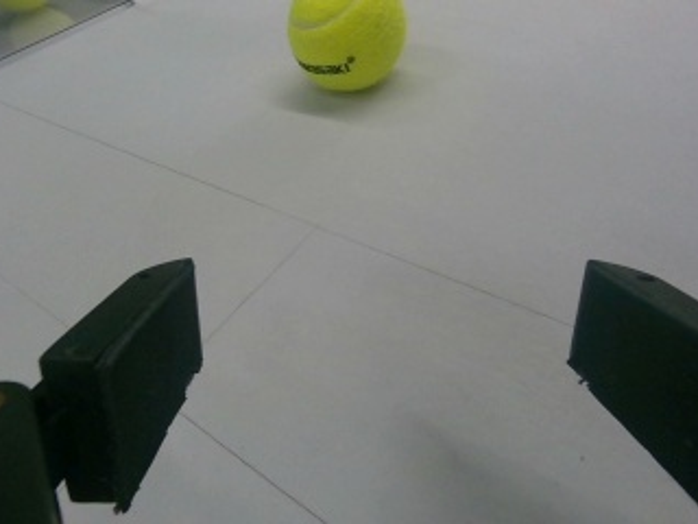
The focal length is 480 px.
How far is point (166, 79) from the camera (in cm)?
32.8
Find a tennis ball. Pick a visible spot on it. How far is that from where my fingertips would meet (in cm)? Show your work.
Where the fingertips would meet: at (378, 298), depth ≈ 11.2 cm
Tennis ball: at (347, 33), depth ≈ 24.0 cm
Ahead = object depth − fingertip depth = 24.0 − 11.2 = 12.8 cm
Right of the fingertips ≈ -0.5 cm
Down from the fingertips ≈ -12.5 cm
Distance = √(ahead² + right² + down²) = √(12.8² + (-0.5)² + (-12.5)²) = 17.9 cm
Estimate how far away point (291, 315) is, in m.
0.18
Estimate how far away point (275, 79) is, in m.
0.31
